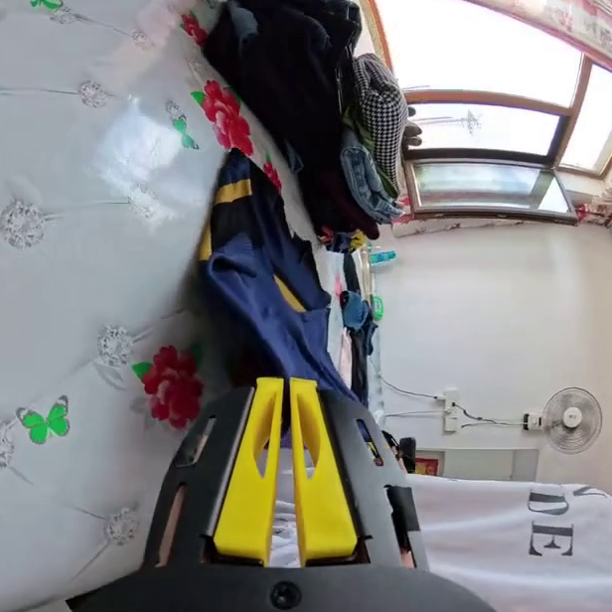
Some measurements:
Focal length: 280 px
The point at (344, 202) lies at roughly 67 cm from the camera.
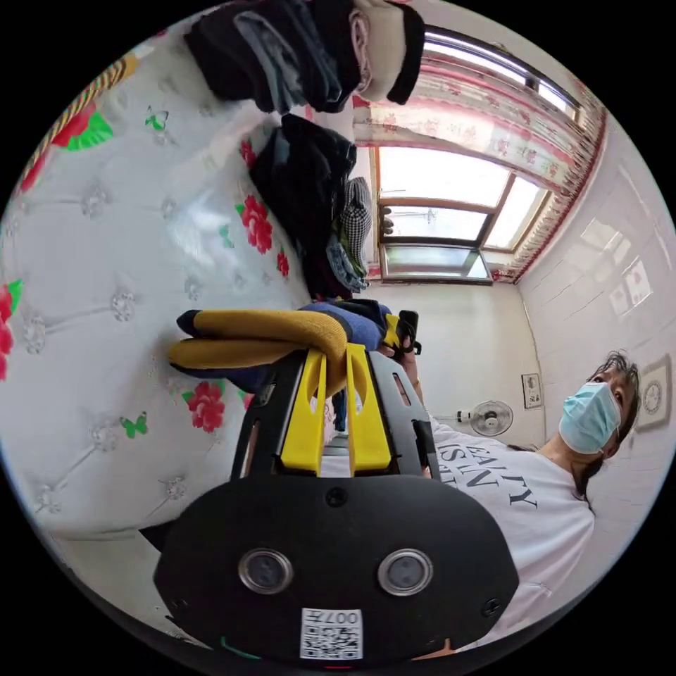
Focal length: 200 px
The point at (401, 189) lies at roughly 149 cm from the camera.
